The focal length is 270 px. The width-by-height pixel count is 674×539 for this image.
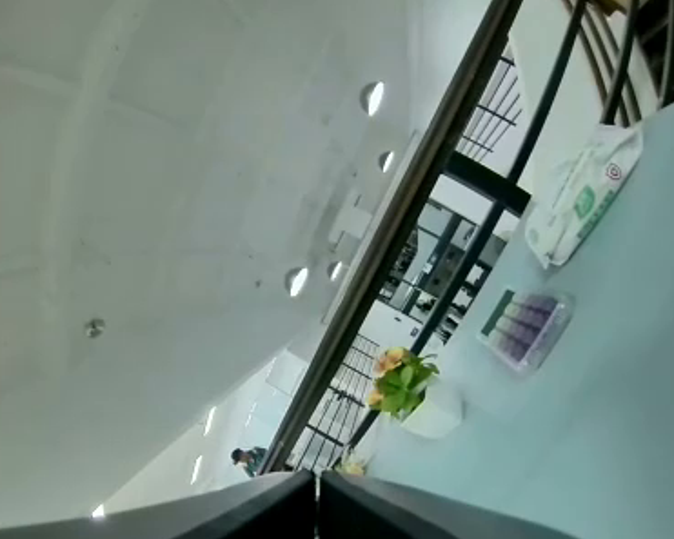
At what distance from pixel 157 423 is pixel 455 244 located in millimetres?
6982

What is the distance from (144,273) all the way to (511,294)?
329.3 centimetres

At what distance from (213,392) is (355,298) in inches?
132.12

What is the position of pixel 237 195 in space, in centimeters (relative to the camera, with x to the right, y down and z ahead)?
(-133.7, -105.3, 369.1)

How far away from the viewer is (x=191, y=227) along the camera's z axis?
124.30 inches

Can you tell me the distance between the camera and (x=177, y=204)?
286.3 centimetres

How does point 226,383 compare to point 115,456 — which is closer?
point 115,456

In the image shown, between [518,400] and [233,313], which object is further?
[233,313]

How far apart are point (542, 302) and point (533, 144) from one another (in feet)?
1.856

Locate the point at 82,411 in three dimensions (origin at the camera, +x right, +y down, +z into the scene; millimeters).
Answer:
(-2358, 1152, 1705)

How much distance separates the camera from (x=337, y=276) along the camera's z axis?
685.6 centimetres

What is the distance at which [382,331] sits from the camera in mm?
6697

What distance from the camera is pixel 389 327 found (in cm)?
671.1

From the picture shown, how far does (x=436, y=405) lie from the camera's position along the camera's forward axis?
0.311 metres

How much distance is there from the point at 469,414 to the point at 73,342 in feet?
10.217

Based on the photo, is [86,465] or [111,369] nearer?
[86,465]

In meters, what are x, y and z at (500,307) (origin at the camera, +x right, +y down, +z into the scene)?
(0.229, 0.044, 0.354)

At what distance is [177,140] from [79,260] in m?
1.526

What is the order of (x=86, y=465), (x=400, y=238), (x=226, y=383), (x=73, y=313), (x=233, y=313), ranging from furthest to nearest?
(x=233, y=313) > (x=226, y=383) > (x=73, y=313) > (x=86, y=465) > (x=400, y=238)

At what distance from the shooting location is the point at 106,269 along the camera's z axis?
87.86 inches

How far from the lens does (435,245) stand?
681.3 cm

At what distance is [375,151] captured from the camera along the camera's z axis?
571.8 centimetres

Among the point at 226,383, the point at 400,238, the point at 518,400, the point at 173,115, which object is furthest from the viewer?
the point at 226,383
